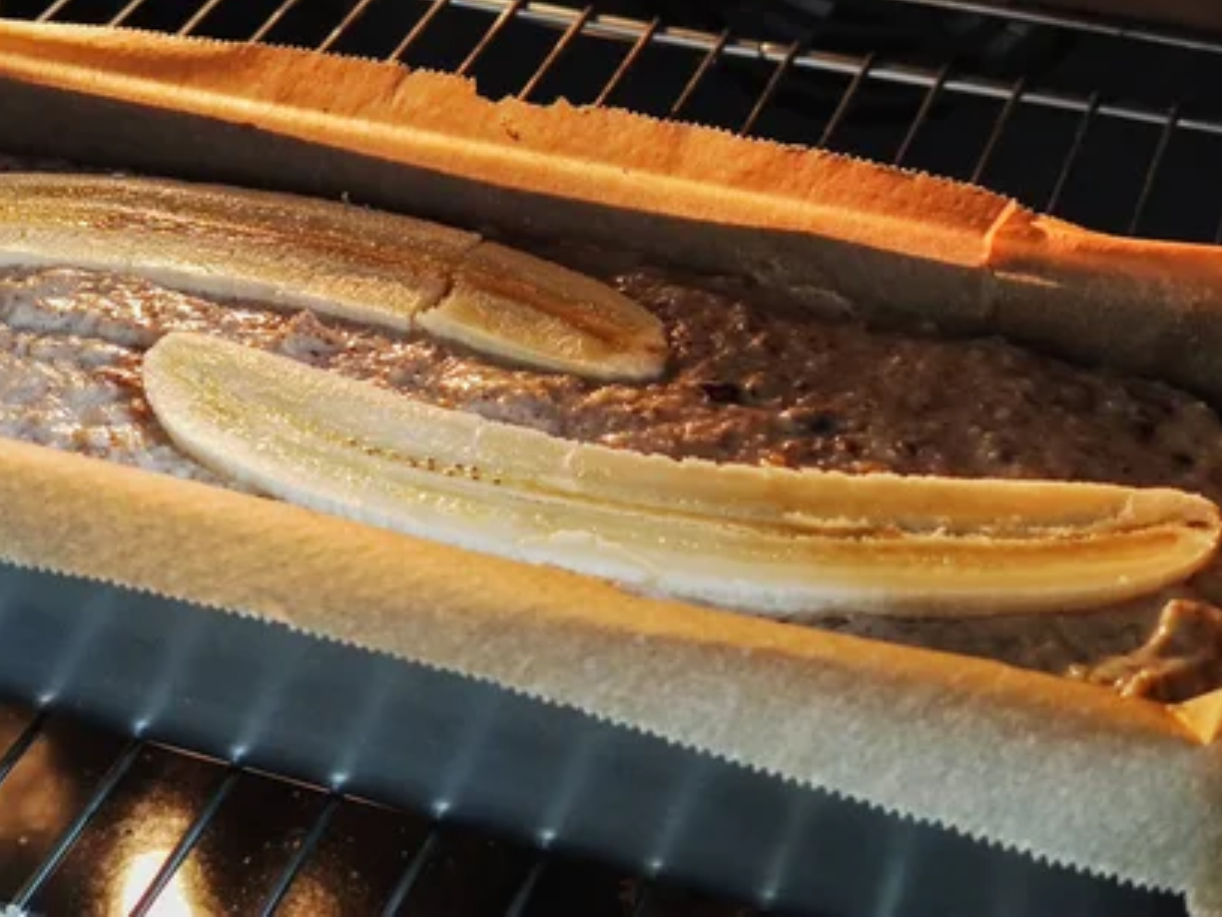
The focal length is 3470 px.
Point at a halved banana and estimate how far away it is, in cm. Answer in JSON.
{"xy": [666, 504], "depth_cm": 51.5}
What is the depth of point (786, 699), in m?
0.47
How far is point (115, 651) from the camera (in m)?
0.52
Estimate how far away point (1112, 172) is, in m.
0.68
